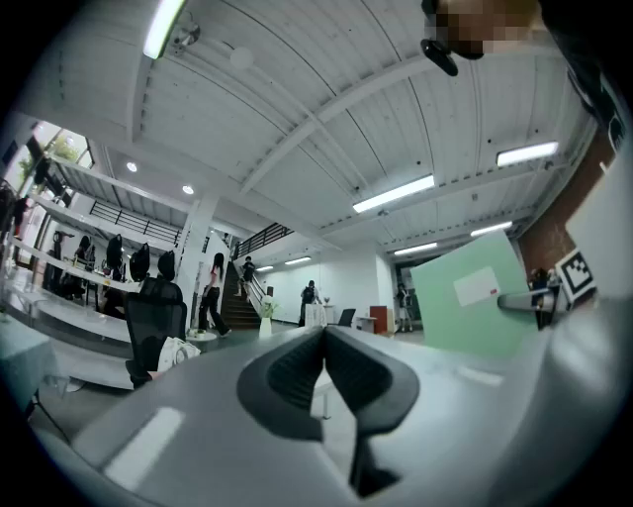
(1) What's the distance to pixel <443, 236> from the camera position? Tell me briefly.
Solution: Pixel <443, 236> appears at a camera distance of 3.37 m.
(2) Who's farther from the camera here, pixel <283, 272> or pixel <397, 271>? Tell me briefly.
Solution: Looking at pixel <283, 272> and pixel <397, 271>, the one further back is pixel <283, 272>.
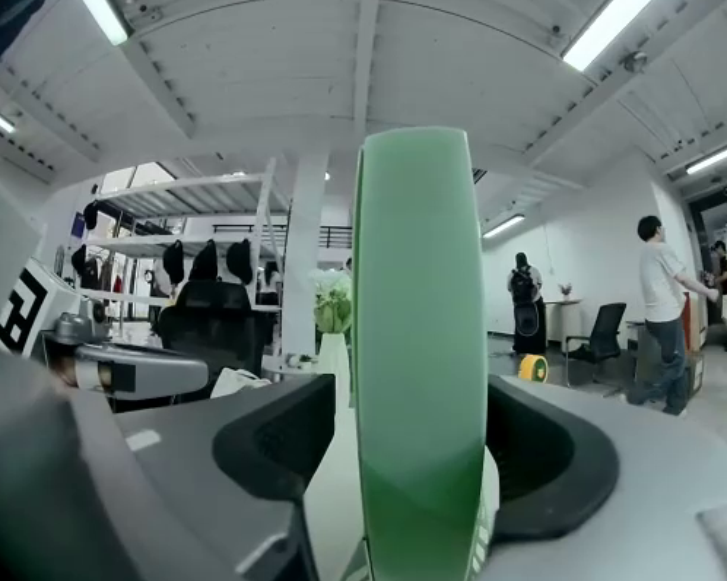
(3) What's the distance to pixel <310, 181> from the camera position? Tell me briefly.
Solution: Pixel <310, 181> appears at a camera distance of 1.89 m.
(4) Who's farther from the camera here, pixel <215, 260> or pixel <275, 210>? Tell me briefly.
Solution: Looking at pixel <215, 260> and pixel <275, 210>, the one further back is pixel <275, 210>.
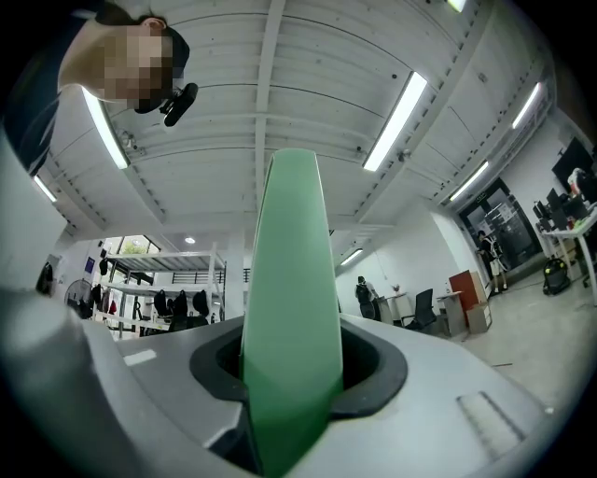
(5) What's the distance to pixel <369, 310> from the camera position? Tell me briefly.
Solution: Pixel <369, 310> appears at a camera distance of 2.52 m.
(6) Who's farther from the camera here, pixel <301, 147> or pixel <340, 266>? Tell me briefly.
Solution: Looking at pixel <301, 147> and pixel <340, 266>, the one further back is pixel <340, 266>.
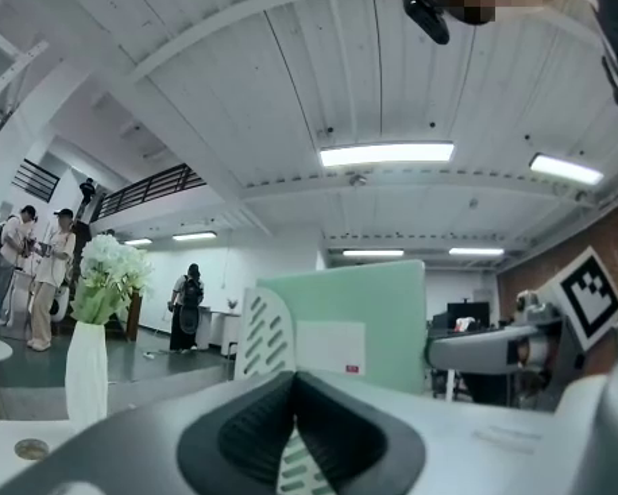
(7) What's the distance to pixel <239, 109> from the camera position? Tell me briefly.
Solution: Pixel <239, 109> appears at a camera distance of 1.75 m.
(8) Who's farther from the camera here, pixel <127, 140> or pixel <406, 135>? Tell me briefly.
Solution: Looking at pixel <127, 140> and pixel <406, 135>, the one further back is pixel <127, 140>.
